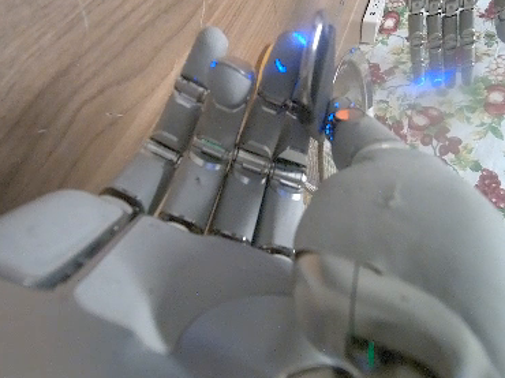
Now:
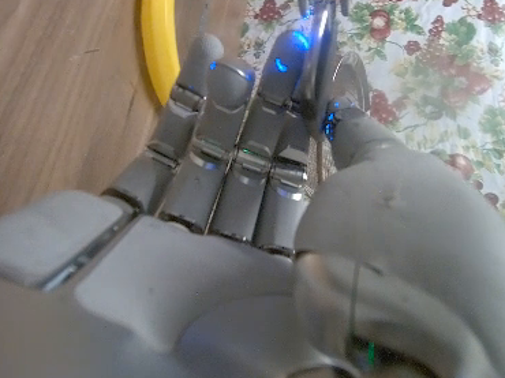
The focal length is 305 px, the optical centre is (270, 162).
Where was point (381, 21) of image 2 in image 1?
[499, 96]
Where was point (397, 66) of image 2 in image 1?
out of view
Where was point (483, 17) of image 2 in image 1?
out of view
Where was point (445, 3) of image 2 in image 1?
out of view
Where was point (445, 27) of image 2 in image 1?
out of view
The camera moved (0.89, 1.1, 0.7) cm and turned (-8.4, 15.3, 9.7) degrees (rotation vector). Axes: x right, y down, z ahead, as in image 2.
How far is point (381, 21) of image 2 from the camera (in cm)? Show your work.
In image 1: (499, 96)
Lens distortion: small, but non-square pixels can throw off triangulation
Estimated depth: about 82.0 cm
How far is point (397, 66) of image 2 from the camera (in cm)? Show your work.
In image 1: out of view, so can't triangulate
Estimated depth: about 76.9 cm
